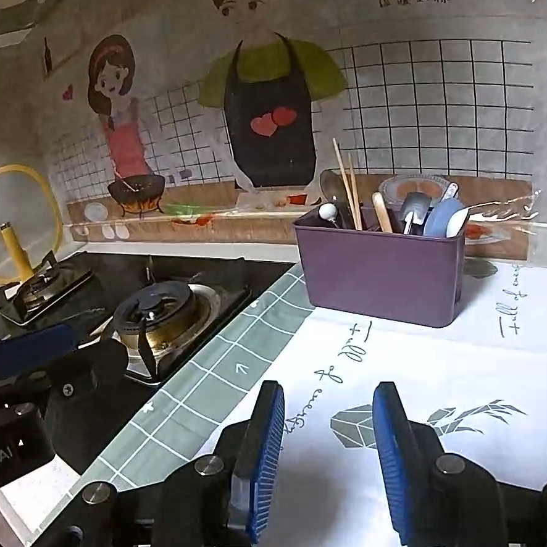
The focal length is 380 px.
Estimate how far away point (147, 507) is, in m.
0.069
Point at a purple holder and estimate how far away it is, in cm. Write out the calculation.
Location: (367, 273)
Opposite edges: (298, 249), (461, 278)
Span in the image = sqrt((461 - 298)**2 + (278 - 249)**2) = 166 px
Physical span ~ 18.6 cm
Depth = focal length * physical span / span in the image = 380 * 18.6 / 166 = 42.6 cm
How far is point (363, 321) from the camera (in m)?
0.434
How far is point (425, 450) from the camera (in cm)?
8.6
